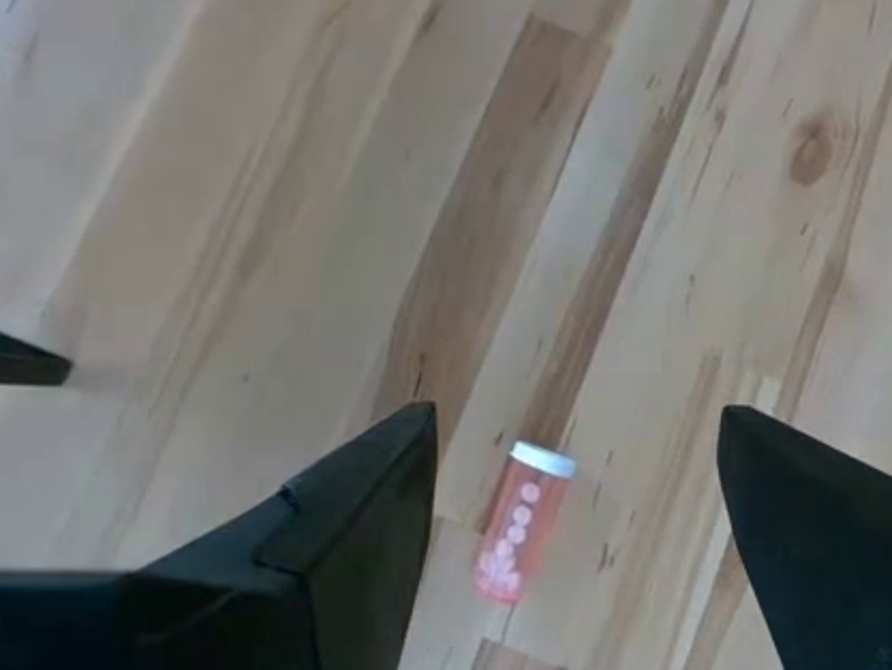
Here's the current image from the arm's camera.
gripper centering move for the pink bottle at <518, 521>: Left by 1.5 cm and down by 12.8 cm
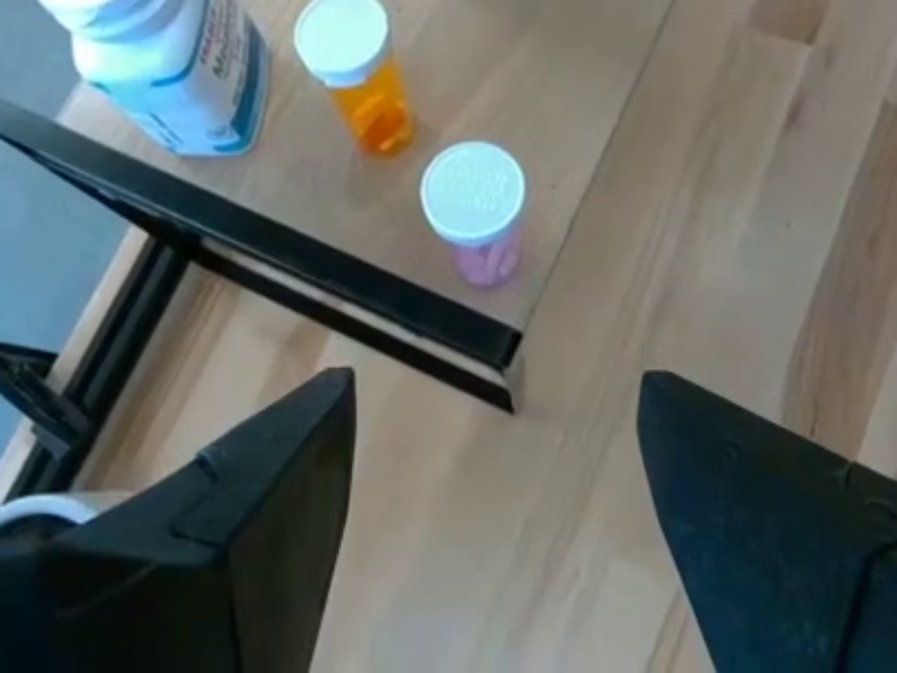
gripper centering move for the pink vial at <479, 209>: Left by 0.2 cm and up by 1.0 cm
